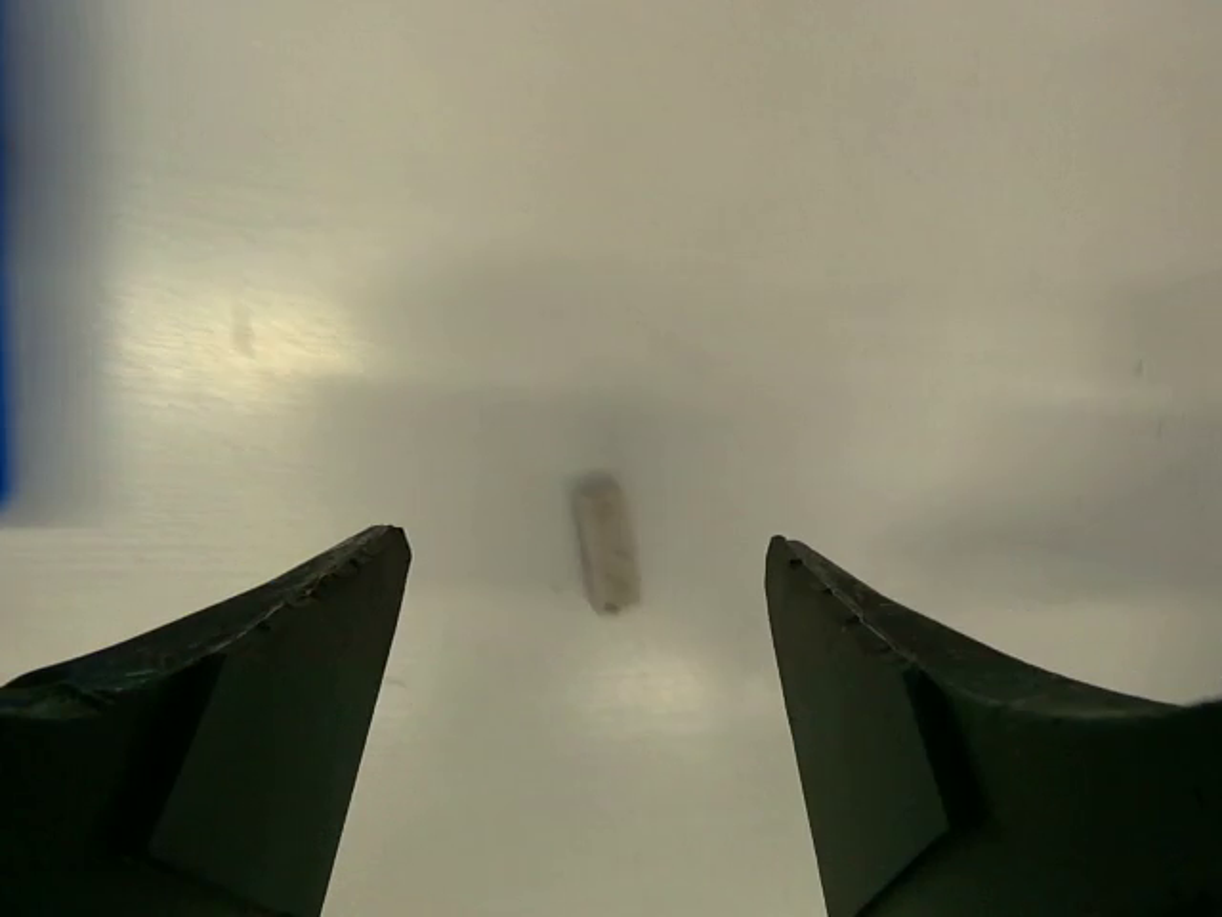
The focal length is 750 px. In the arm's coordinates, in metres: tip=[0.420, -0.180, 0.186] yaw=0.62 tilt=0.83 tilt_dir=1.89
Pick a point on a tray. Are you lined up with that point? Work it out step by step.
Tray: at (4, 287)
Going straight down, the gripper lands at: (474, 465)
Error right in the picture: about -0.161 m
Error up in the picture: about 0.066 m
Picture right, in the arm's axes = (cos(yaw), sin(yaw)) = (cos(0.62), sin(0.62)) = (0.814, 0.581)
Picture up, in the arm's axes = (-sin(yaw), cos(yaw)) = (-0.581, 0.814)
Move = error right * picture right + error up * picture up = -0.161 * (0.814, 0.581) + 0.066 * (-0.581, 0.814) = (-0.169, -0.040) m
New position = tip + move = (0.420, -0.180) + (-0.169, -0.040) = (0.251, -0.220) m
Distance to move = sqrt((-0.169)^2 + (-0.040)^2) = 0.174 m
Lined up (within 0.02 m)? 0.174 >= 0.02, so no
